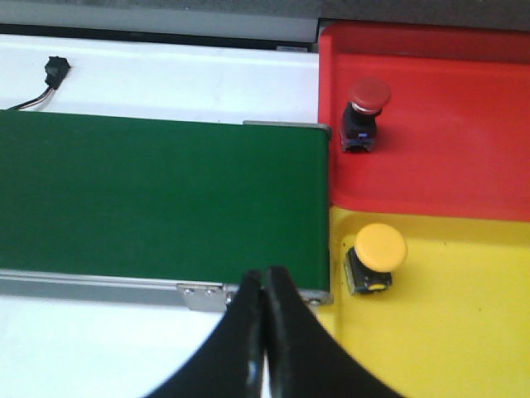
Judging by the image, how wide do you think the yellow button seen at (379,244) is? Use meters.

Approximately 0.036 m.

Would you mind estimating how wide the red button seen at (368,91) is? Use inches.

1.4 in wide.

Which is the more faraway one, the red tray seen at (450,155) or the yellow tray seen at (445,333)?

The farther one is the red tray.

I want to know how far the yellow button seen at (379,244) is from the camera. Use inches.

11.7 in from the camera.

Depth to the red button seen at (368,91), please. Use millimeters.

It's 372 mm away.

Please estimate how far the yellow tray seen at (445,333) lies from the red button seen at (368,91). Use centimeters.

It's about 21.7 cm.

